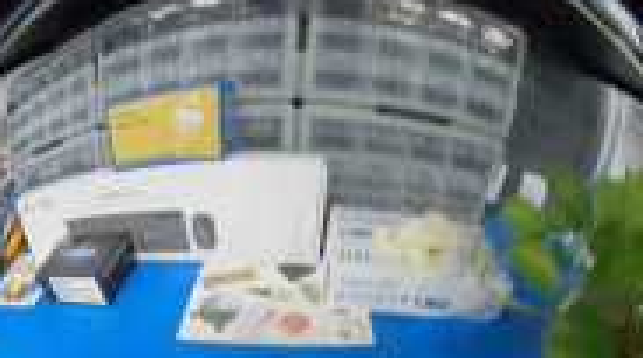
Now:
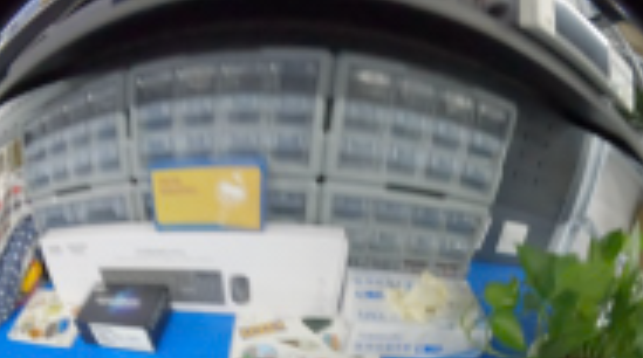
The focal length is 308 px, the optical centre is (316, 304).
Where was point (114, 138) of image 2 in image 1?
[83, 89]
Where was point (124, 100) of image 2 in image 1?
[93, 51]
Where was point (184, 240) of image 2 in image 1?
[141, 178]
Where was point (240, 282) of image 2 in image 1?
[204, 222]
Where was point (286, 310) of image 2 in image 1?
[259, 256]
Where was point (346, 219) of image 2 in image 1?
[328, 148]
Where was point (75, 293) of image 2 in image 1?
[45, 250]
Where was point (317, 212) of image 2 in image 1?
[295, 140]
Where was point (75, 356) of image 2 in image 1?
[38, 316]
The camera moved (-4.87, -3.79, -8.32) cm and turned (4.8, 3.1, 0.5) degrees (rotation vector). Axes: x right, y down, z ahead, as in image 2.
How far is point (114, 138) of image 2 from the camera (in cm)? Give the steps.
In image 1: (83, 89)
Lens distortion: too large to triangulate
Depth ≈ 33.6 cm
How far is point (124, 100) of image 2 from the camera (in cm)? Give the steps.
In image 1: (93, 51)
Lens distortion: too large to triangulate
Depth ≈ 29.6 cm
